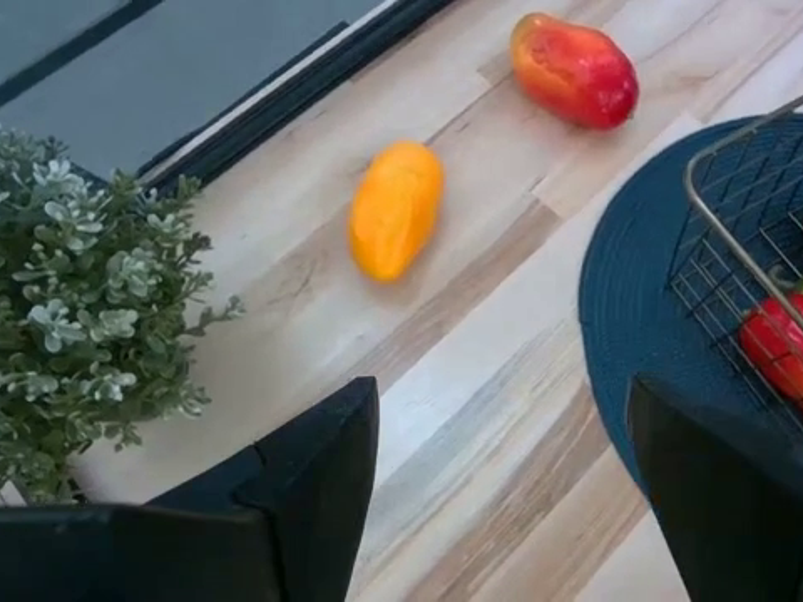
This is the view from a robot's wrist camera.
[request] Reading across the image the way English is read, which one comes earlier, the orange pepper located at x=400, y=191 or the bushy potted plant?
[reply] the bushy potted plant
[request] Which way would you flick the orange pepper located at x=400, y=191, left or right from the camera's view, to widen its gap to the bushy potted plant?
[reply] right
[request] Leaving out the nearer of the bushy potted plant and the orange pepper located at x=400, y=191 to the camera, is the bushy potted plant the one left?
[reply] no
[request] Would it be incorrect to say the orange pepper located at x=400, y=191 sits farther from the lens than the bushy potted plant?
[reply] no
